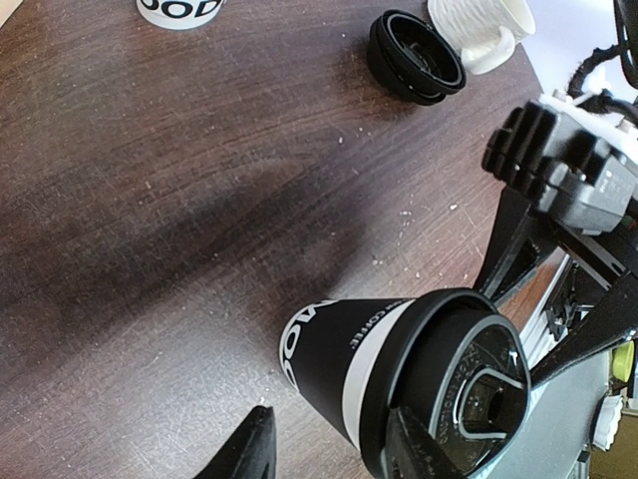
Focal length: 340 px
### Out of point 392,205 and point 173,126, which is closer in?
point 173,126

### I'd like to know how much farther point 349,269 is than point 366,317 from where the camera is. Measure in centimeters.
9.4

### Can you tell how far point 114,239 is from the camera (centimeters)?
15.5

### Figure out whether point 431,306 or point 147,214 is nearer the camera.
point 431,306

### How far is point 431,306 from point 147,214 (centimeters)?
15.0

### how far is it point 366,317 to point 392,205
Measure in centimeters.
13.5

